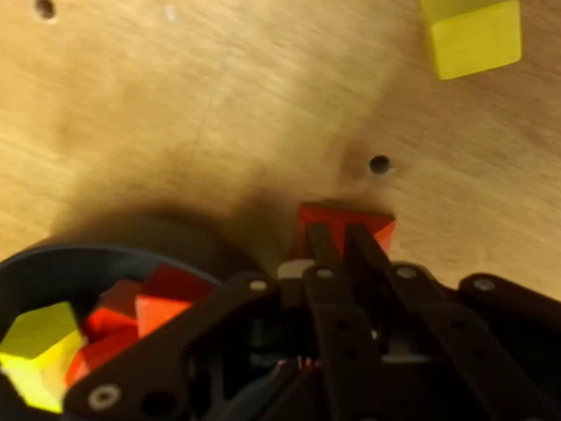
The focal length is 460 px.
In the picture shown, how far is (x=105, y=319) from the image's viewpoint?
21.2 centimetres

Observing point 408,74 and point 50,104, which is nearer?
point 408,74

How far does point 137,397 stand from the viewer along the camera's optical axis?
0.267ft

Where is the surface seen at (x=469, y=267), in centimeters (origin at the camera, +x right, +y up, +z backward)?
(9.1, -2.8, -22.7)

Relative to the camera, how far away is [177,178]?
22.5 centimetres

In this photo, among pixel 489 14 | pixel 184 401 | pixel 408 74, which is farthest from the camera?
pixel 408 74

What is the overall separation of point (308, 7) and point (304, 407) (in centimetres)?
15.3

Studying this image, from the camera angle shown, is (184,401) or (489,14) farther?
(489,14)

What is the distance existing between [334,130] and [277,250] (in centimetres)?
6.8

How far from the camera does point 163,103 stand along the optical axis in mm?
209

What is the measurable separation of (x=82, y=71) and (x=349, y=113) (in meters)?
0.121

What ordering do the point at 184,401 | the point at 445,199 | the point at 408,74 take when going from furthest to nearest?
the point at 445,199
the point at 408,74
the point at 184,401

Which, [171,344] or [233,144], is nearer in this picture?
[171,344]

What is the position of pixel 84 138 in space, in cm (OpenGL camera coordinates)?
(-9.5, 3.5, -22.1)

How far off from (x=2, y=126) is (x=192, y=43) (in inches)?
4.26

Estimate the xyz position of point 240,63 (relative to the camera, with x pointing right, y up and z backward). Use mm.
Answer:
(-17, 62, -196)

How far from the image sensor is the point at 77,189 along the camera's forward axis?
0.235 meters

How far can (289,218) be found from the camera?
22.7 cm

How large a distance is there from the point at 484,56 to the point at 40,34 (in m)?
0.182

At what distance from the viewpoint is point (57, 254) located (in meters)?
0.223

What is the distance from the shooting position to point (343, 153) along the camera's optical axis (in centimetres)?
20.9

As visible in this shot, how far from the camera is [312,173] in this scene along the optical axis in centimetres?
21.5

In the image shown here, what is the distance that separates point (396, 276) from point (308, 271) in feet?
0.079
